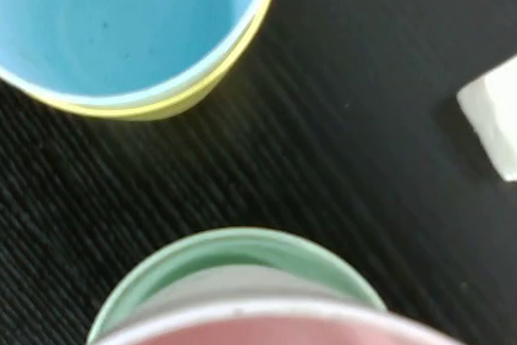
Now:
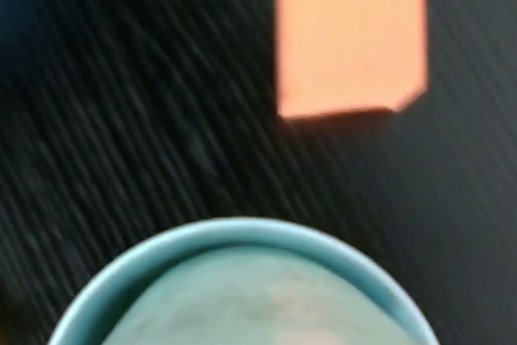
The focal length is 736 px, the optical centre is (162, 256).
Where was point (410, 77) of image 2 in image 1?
out of view
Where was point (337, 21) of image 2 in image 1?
out of view
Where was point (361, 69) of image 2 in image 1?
out of view
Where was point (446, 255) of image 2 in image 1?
out of view
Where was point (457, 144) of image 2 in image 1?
out of view
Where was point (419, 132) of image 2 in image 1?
out of view
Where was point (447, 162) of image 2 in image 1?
out of view
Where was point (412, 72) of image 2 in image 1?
out of view
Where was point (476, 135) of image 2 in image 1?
out of view
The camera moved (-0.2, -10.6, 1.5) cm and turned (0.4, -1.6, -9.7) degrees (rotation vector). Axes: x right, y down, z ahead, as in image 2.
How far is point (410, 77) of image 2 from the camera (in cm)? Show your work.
Match in image 1: out of view, so can't triangulate
Estimated depth ~ 19.9 cm
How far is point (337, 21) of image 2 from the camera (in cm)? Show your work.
Match in image 1: out of view, so can't triangulate
Estimated depth ~ 19.9 cm
